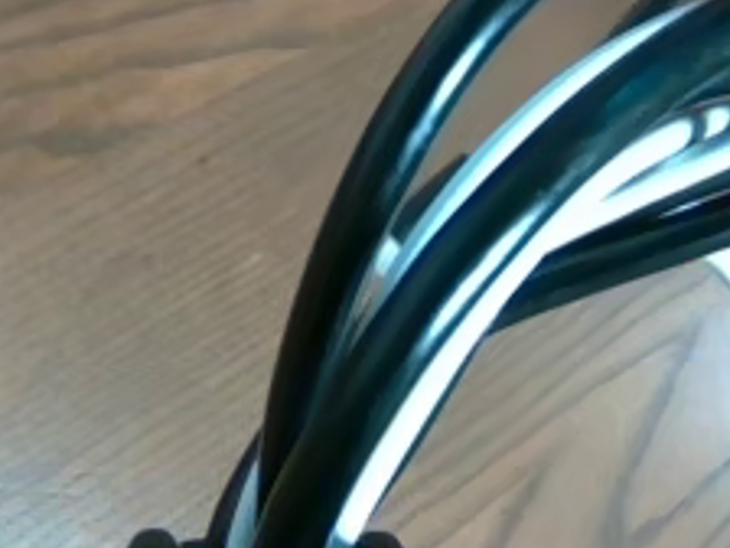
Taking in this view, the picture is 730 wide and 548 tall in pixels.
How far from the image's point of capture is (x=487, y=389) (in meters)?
0.403

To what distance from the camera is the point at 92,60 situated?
12.51 inches

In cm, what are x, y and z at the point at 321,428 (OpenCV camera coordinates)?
(-0.4, 1.2, 8.3)

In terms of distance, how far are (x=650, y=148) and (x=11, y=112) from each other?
246 millimetres

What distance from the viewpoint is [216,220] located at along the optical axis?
0.339 metres

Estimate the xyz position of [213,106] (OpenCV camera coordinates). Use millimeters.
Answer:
(-50, -55, 342)

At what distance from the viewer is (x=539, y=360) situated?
16.53 inches

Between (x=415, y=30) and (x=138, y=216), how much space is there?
0.453 ft

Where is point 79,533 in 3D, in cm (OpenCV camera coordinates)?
(-8.3, 7.5, 30.4)

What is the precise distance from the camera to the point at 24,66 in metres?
0.304

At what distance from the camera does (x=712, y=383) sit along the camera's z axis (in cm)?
48.2

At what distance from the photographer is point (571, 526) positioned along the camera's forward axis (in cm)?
42.2

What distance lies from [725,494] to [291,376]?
432 millimetres

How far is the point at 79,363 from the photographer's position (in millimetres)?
308

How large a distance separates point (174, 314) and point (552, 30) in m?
0.209

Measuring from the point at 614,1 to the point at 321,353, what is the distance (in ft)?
1.353

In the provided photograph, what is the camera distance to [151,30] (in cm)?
33.1

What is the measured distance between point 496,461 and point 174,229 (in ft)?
0.506
